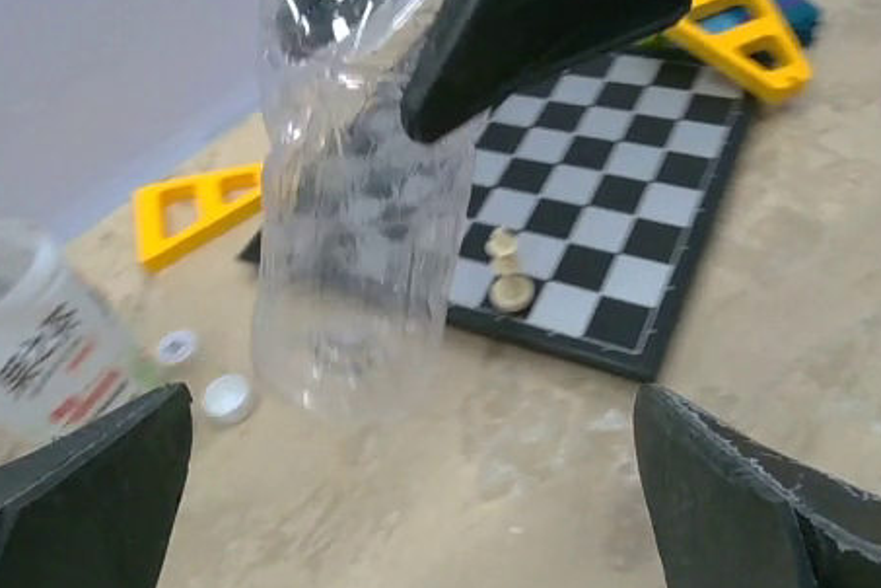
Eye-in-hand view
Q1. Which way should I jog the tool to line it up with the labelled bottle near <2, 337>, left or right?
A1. left

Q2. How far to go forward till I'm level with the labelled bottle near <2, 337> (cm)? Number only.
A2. 14.1

